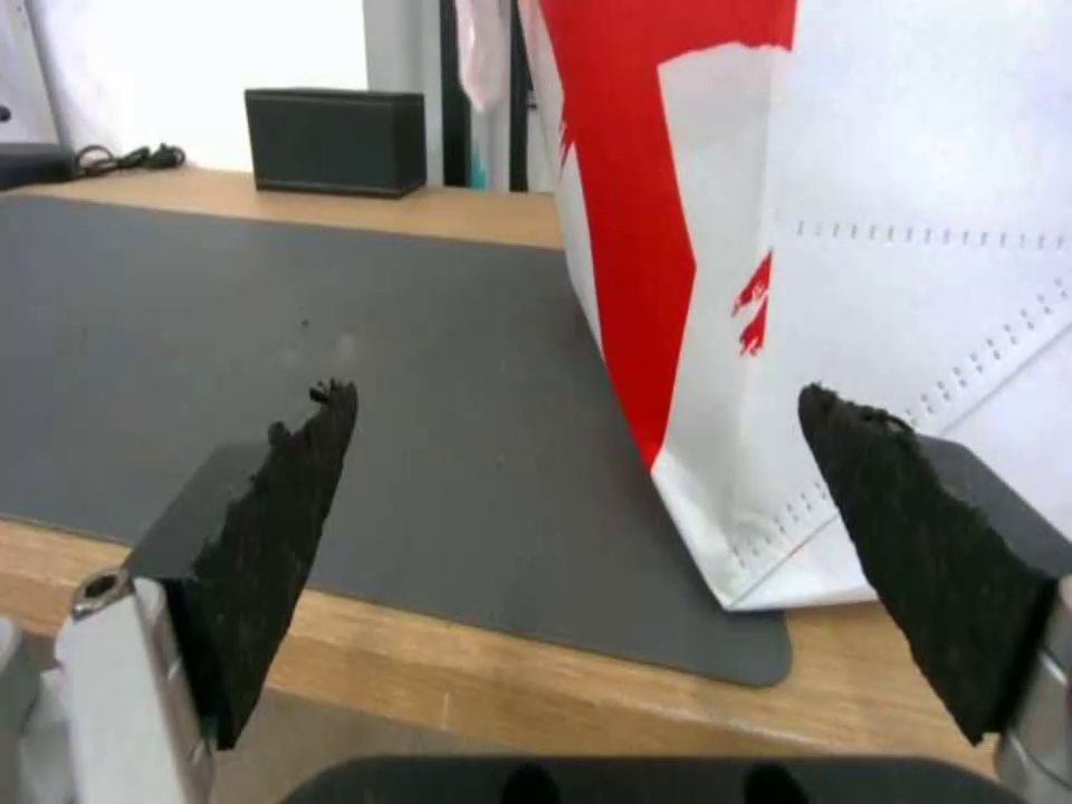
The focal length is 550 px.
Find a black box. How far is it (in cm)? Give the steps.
Location: (322, 141)
Opposite edges: (250, 138), (425, 146)
Size in the image = sqrt((425 - 250)**2 + (146 - 138)**2) = 175 px
Real size ~ 22.8 cm
Depth = focal length * real size / size in the image = 550 * 22.8 / 175 = 71.7 cm
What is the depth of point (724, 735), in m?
0.173
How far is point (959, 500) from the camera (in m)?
0.087
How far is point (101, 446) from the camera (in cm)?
26.9
